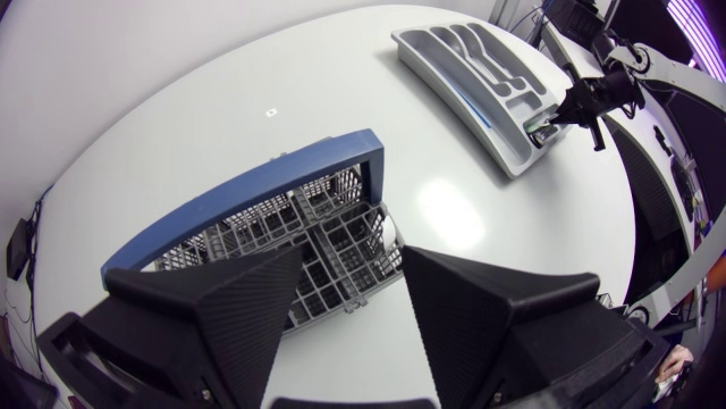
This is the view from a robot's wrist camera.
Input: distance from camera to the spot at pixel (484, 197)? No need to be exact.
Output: 36 cm.
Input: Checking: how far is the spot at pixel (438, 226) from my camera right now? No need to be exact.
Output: 34 cm.
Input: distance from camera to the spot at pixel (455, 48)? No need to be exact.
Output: 49 cm.
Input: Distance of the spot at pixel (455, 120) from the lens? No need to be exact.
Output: 42 cm.
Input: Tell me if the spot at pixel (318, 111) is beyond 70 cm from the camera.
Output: No.
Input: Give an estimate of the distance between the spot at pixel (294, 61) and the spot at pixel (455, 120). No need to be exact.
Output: 34 cm.
